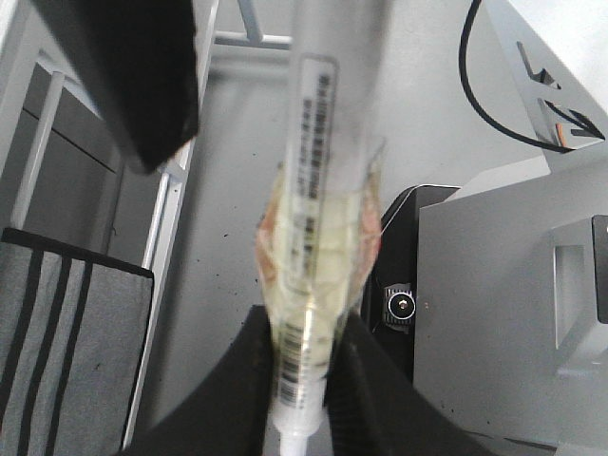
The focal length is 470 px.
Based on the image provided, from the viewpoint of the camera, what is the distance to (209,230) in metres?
1.079

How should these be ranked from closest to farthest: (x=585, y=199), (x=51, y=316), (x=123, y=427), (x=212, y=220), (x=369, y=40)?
(x=369, y=40)
(x=51, y=316)
(x=585, y=199)
(x=123, y=427)
(x=212, y=220)

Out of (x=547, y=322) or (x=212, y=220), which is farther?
(x=212, y=220)

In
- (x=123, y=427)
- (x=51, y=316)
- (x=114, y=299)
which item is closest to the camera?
(x=51, y=316)

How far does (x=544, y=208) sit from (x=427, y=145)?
611 millimetres

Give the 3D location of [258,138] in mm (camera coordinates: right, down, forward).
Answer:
(-111, -172, 1134)

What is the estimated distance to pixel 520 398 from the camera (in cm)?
52.3

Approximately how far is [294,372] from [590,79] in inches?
15.02

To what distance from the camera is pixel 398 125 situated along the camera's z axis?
1136 millimetres

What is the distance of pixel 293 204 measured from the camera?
8.3cm

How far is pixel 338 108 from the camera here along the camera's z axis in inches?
2.85

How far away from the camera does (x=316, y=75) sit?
7.0 cm

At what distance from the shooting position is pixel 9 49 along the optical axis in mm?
292

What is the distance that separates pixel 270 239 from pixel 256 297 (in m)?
0.968

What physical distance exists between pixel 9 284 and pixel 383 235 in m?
0.716

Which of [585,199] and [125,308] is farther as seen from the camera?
[125,308]

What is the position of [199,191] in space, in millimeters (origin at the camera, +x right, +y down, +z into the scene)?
(-247, -42, 1103)

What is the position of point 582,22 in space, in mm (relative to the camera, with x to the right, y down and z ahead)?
(229, -154, 389)

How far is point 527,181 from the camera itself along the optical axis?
22.38 inches

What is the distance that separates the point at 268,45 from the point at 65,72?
78.2cm

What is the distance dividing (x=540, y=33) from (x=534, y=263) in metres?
0.260

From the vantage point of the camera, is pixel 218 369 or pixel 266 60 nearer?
pixel 218 369

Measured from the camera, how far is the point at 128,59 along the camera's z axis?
7.8 cm
